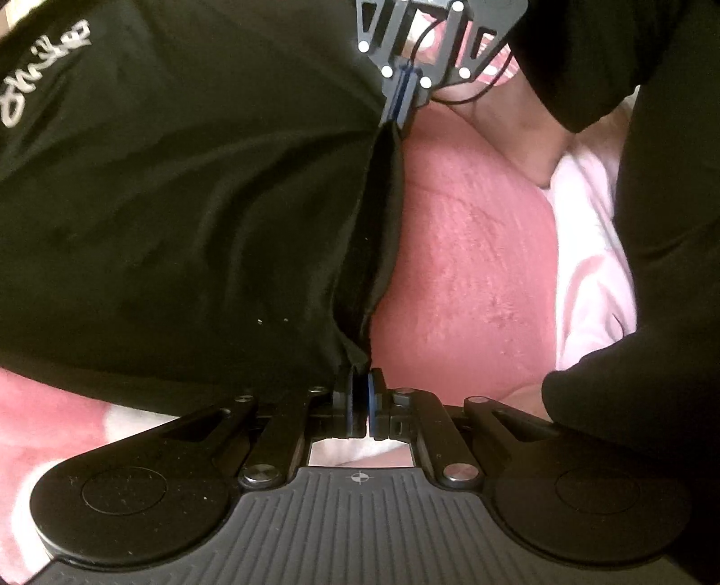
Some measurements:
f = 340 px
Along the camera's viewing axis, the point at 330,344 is 169 mm out.
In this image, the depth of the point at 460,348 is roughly 203 mm.
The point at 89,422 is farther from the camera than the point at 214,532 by 67 mm.
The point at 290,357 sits 161 mm from the camera.
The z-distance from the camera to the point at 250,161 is 184 mm.
